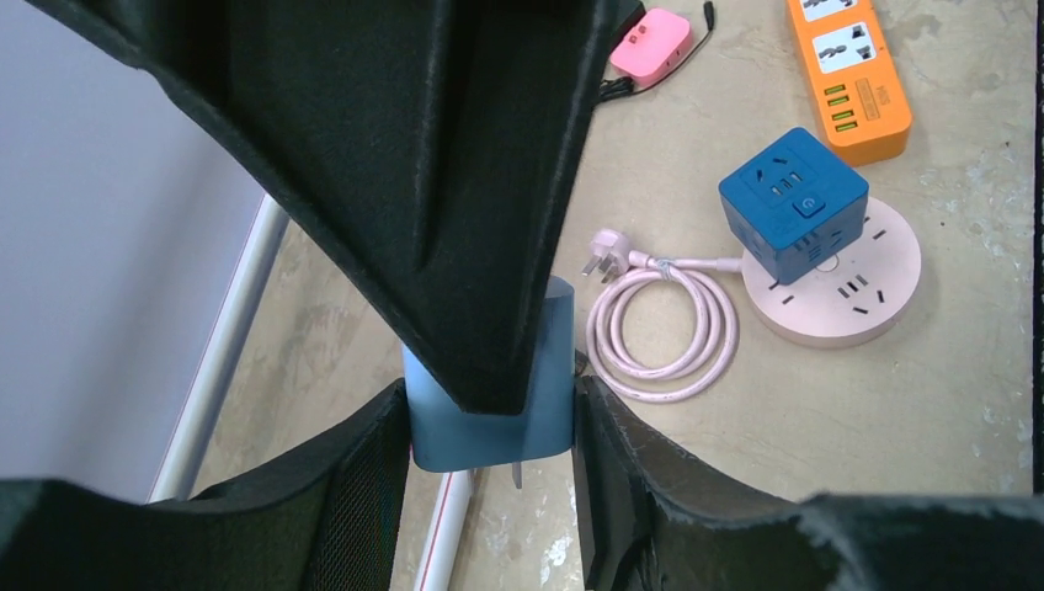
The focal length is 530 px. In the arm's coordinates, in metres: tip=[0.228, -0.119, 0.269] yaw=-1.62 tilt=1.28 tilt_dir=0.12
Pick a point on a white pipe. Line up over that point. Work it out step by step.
White pipe: pixel (454, 491)
Where the gripper would land: (703, 462)
Offset right in the image ≈ -0.182 m
Offset up in the image ≈ -0.016 m
Image right, in the arm's axes = (cos(yaw), sin(yaw)) = (cos(-1.62), sin(-1.62)) = (-0.049, -0.999)
Image up, in the arm's axes = (-sin(yaw), cos(yaw)) = (0.999, -0.049)
Move = offset right × image right + offset up × image up = -0.182 × (-0.049, -0.999) + (-0.016) × (0.999, -0.049) = (-0.007, 0.183) m
Goal = tip + move = (0.228, -0.119) + (-0.007, 0.183) = (0.221, 0.064) m
Length of the move = √((-0.007)² + 0.183²) = 0.183 m
Already lined up (within 0.02 m)? 0.183 ≥ 0.02, so no
